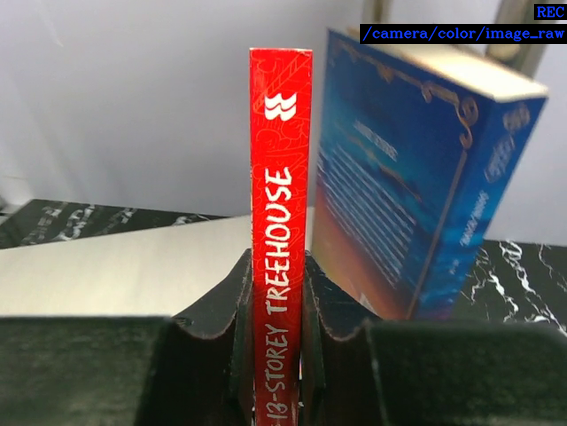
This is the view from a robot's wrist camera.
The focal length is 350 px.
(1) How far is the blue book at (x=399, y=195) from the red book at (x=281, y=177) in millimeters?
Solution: 110
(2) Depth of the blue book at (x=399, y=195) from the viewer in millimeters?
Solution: 185
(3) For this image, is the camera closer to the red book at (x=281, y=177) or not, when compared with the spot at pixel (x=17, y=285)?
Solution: yes
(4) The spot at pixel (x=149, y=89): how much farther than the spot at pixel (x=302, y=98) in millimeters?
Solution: 319
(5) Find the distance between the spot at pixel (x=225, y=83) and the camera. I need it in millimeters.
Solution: 391
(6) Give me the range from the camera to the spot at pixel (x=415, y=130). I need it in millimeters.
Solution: 162
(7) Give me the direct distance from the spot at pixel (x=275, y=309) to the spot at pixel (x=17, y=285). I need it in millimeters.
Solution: 336
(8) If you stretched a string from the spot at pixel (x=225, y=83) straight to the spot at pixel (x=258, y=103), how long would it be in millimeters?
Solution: 332
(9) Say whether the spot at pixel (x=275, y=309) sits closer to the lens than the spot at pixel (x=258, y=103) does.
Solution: no
